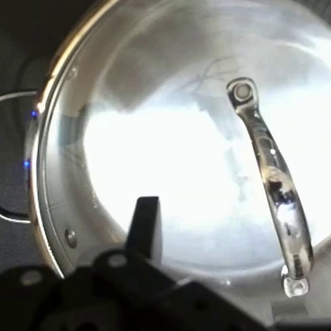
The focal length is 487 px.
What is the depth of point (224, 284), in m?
0.40
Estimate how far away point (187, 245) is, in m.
0.39
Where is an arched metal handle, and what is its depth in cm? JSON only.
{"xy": [277, 188], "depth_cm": 20.6}
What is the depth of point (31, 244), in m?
0.38
